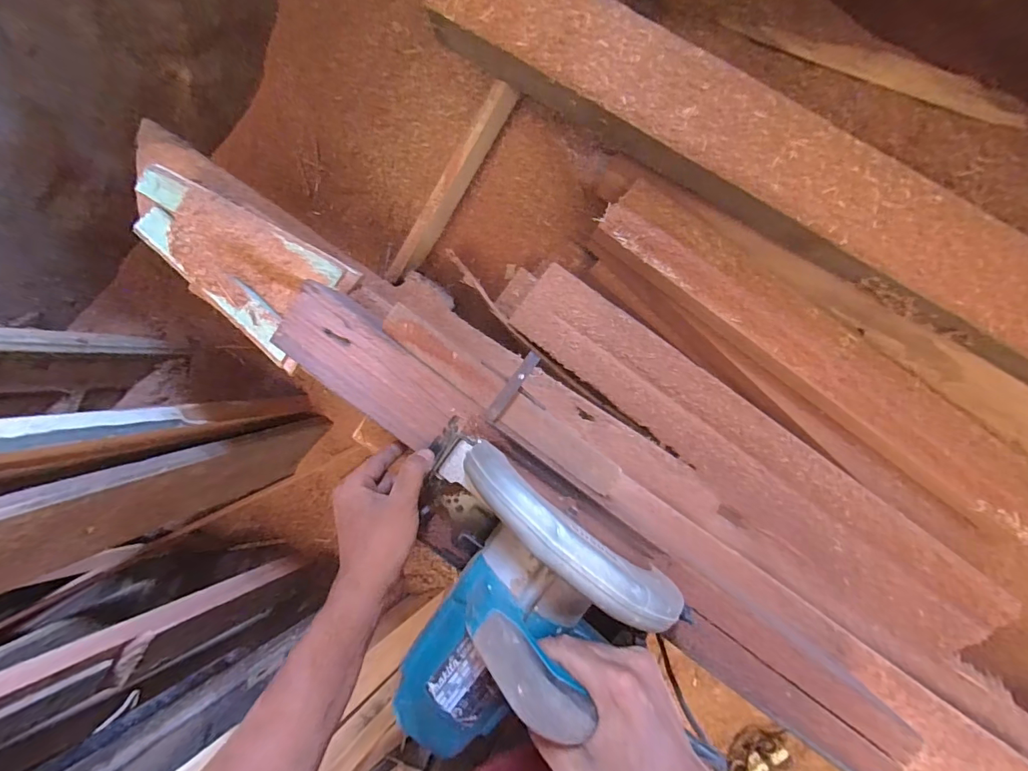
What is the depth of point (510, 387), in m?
0.426
